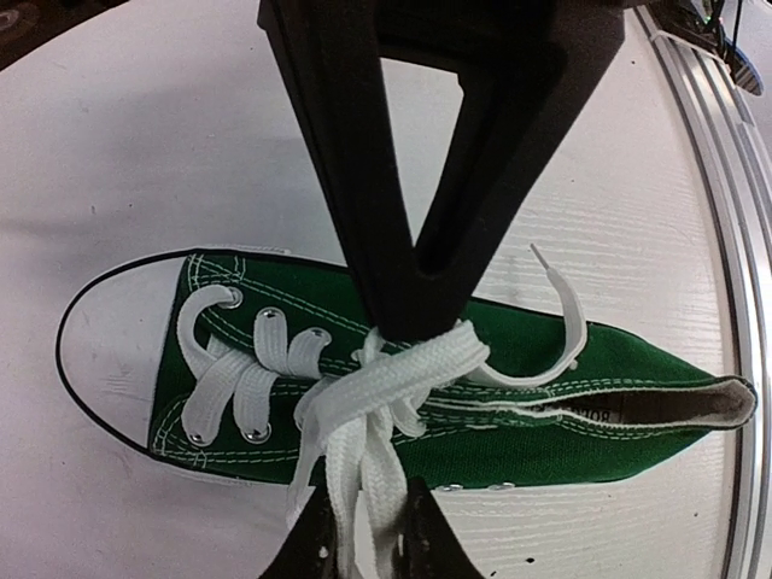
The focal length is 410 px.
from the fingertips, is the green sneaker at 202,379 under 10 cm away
Yes
